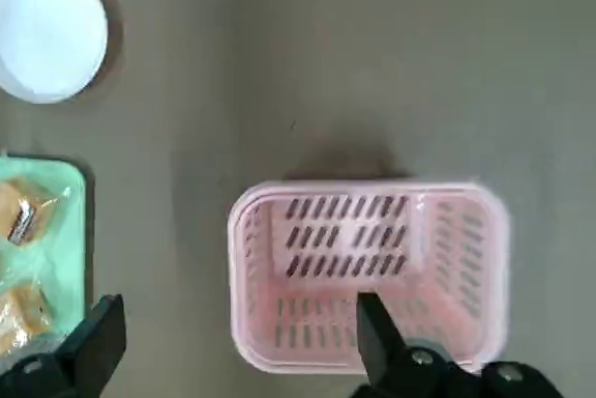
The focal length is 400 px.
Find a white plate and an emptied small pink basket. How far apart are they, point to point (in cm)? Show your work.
White plate: at (40, 18), depth ≈ 54.5 cm
Emptied small pink basket: at (311, 244), depth ≈ 55.2 cm
Difference across the image ≈ 48.4 cm
Depth difference = 55.2 - 54.5 = 0.7 cm
Straight-line distance = √(difference across the image² + depth difference²) = √(48.4² + 0.7²) = 48.4 cm
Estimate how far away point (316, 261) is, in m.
0.55
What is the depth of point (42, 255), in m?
0.58
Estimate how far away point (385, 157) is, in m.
0.53
